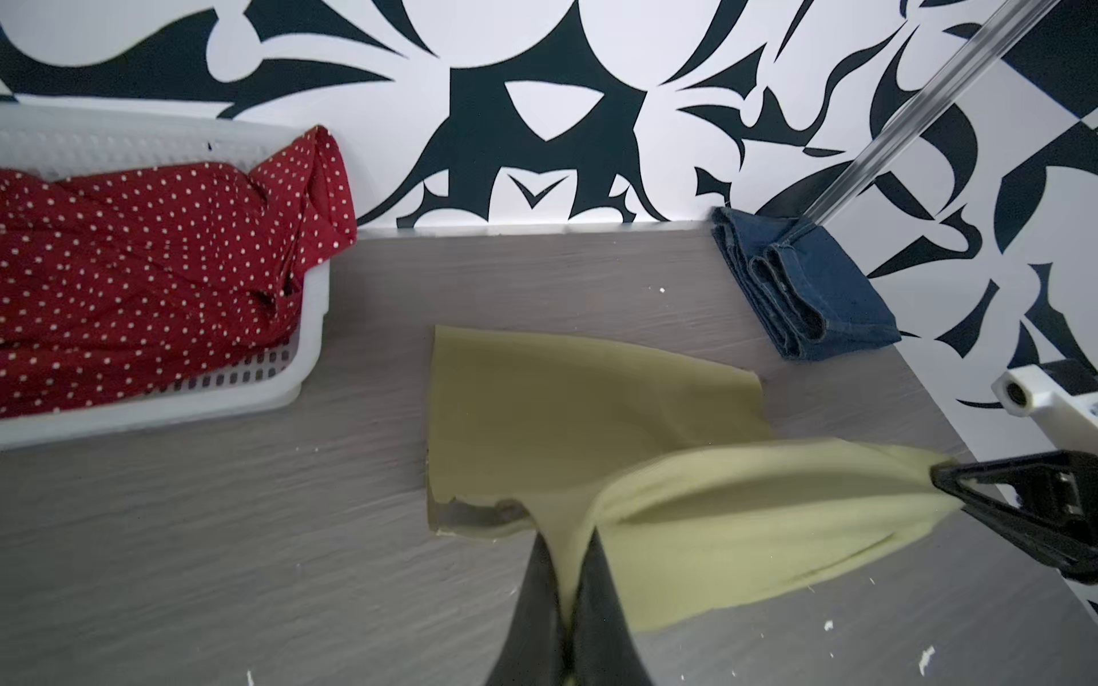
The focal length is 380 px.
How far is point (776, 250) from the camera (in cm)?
60.0
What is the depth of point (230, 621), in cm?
27.3
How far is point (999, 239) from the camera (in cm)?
55.4
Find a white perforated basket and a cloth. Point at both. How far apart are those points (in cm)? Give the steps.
White perforated basket: at (196, 141), depth ~ 35.1 cm
Cloth: at (154, 265), depth ~ 33.2 cm
Difference across the image ~ 11.1 cm
Depth difference = 35.1 - 33.2 = 1.9 cm
Distance = sqrt(difference across the image**2 + depth difference**2) = sqrt(11.1**2 + 1.9**2) = 11.3 cm
